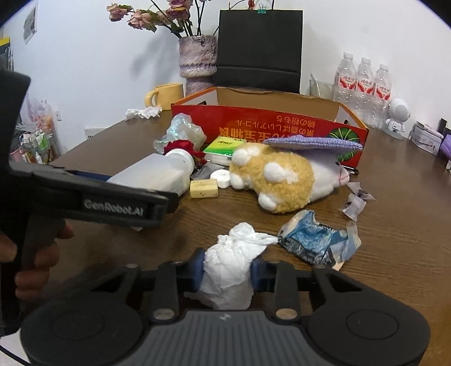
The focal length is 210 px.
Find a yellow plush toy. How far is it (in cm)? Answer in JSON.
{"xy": [287, 181], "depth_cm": 18.2}
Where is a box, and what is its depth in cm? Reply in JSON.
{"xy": [254, 116], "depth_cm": 30.1}
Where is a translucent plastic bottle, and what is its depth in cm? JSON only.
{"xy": [346, 74], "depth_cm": 47.2}
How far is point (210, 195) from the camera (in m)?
0.237
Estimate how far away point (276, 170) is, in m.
0.183
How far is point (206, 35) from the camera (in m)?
0.504
